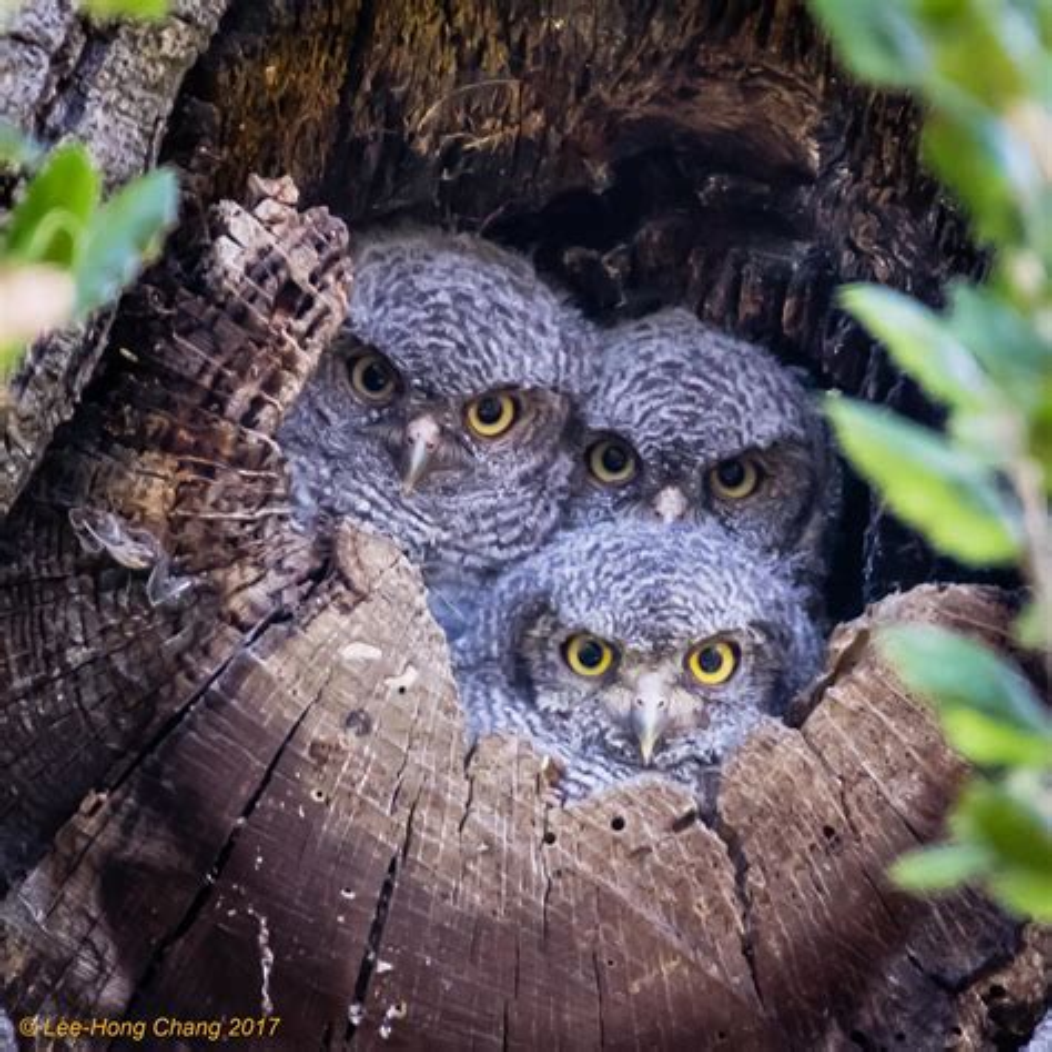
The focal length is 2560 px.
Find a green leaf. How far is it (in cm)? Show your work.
Pixel: (928, 482)
Opposite edges: (828, 398), (1017, 558)
Apparent span = √((1017 − 828)² + (558 − 398)²) = 248 px
Physical span ≈ 4.0 cm
Distance = focal length × physical span ÷ apparent span = 2560 × 4.0 ÷ 248 = 41.3 cm
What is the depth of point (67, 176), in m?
0.44
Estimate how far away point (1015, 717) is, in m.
0.42
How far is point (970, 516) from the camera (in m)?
0.41
